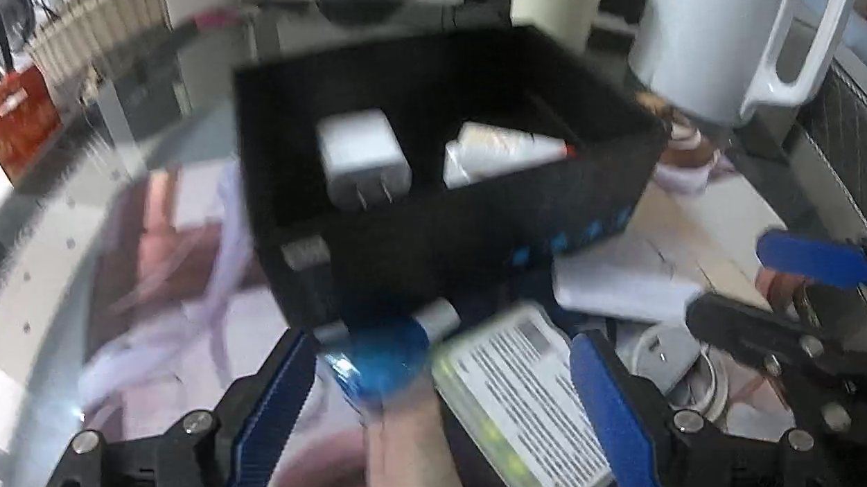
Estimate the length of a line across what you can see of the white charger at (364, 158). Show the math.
Actual size ≈ 4.0 cm
Edges: (323, 167), (402, 151)
Apparent size = sqrt((402 - 323)^2 + (167 - 151)^2) = 81 px
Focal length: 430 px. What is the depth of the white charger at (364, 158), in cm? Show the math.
Distance = focal length * actual size / apparent size = 430 * 4.0 / 81 = 21.2 cm
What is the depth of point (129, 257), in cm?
18.9
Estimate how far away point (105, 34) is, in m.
0.687
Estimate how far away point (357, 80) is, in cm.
21.9
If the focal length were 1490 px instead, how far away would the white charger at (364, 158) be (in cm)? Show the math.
Distance = focal length * actual size / apparent size = 1490 * 4.0 / 81 = 73.6 cm
